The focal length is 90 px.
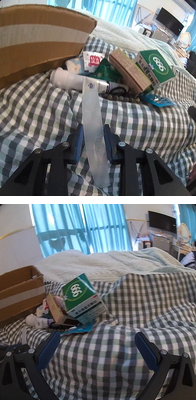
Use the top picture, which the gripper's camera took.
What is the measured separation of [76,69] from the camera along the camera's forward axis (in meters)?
0.216

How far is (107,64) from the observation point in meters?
0.217

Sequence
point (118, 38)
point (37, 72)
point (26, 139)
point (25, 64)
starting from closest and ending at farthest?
1. point (26, 139)
2. point (25, 64)
3. point (37, 72)
4. point (118, 38)

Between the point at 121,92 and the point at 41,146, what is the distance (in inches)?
7.45

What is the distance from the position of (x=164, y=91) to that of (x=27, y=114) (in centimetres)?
37.8

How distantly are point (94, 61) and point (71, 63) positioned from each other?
0.059 meters

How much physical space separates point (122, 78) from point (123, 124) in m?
0.111

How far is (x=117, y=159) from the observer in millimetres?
61

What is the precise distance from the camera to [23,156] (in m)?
0.064

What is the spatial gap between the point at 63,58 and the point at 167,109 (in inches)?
10.31

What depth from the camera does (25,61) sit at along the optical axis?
0.357 feet

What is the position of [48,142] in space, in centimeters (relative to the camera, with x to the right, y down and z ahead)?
(-7.7, 6.9, 11.7)

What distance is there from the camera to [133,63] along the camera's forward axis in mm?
174

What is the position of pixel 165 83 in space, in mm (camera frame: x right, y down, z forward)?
(161, -36, 179)

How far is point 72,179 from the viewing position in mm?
78

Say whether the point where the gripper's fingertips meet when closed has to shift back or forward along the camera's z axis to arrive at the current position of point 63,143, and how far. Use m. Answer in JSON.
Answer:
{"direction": "back", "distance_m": 0.056}

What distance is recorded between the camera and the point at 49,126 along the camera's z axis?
0.128 meters

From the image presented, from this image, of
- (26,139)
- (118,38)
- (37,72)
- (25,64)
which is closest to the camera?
(26,139)

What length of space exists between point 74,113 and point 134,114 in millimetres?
103

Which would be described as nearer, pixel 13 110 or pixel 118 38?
pixel 13 110

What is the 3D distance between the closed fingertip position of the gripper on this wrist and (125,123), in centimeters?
5.8

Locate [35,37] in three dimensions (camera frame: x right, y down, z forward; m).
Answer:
(-0.090, -0.093, 0.091)

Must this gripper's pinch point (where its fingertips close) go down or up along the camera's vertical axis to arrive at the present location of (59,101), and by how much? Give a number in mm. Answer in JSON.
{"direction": "up", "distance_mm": 37}

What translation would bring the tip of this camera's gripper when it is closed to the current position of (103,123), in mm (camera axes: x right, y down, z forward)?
(17, -1, 18)

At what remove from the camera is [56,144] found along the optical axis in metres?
0.120

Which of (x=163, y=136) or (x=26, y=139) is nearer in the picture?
(x=26, y=139)

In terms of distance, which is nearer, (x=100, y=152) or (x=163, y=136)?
(x=100, y=152)
